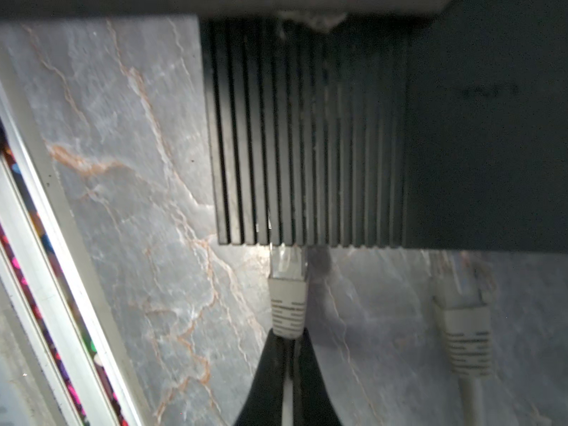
- pixel (20, 301) vs pixel (118, 191) farther: pixel (20, 301)
- 3D dist pixel (192, 383) to pixel (151, 317): 4 centimeters
- depth at pixel (187, 28): 9 centimeters
- estimated depth of pixel (223, 316): 11 centimeters
- pixel (192, 383) depth (from camera): 12 centimeters
- pixel (151, 317) camera distance: 12 centimeters
- pixel (130, 190) range from camera: 11 centimeters
- range pixel (20, 301) to pixel (130, 190): 11 centimeters
